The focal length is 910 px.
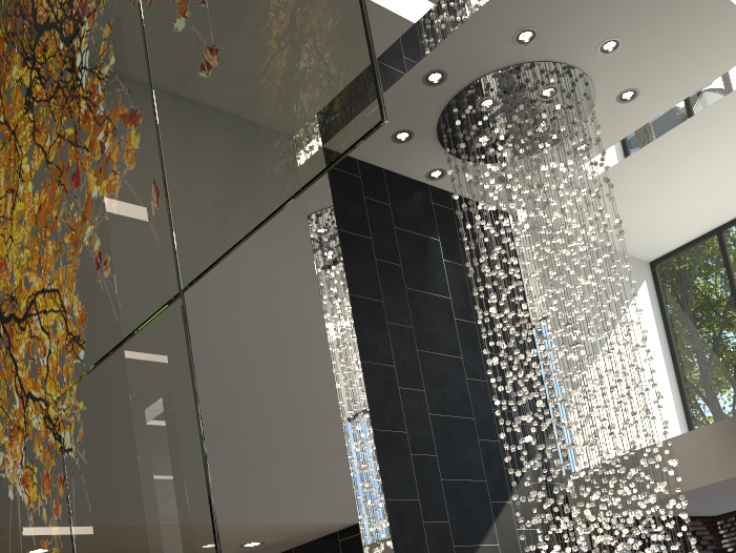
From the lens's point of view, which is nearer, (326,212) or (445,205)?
(326,212)

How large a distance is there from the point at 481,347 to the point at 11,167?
6592 mm

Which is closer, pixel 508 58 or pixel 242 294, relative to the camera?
pixel 242 294

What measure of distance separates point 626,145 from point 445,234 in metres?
1.81

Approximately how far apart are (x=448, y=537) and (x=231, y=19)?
6.12 metres

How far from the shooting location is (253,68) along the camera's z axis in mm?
1293

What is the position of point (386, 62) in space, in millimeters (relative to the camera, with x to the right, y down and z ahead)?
(147, -1467, 7143)

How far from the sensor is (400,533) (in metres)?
6.63

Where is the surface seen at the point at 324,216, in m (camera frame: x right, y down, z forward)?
(-0.34, -0.45, 7.59)

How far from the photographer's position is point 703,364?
1026 centimetres

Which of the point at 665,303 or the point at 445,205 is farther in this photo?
the point at 665,303

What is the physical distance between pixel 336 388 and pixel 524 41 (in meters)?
2.83

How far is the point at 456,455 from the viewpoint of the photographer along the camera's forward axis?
24.3 ft

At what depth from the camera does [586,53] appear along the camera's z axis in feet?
24.3

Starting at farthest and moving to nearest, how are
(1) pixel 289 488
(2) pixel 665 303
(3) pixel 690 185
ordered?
(2) pixel 665 303
(3) pixel 690 185
(1) pixel 289 488

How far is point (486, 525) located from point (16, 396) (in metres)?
6.01

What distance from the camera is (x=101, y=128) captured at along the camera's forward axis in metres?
1.62

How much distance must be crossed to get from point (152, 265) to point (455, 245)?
7.25 metres

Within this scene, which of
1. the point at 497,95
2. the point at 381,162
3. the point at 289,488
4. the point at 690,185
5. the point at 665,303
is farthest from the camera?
the point at 665,303

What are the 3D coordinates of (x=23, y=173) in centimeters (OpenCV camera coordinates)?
(-65, -18, 187)

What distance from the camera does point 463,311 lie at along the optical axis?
828 centimetres

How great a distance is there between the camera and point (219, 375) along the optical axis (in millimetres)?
6202

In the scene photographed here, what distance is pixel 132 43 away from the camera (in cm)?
157
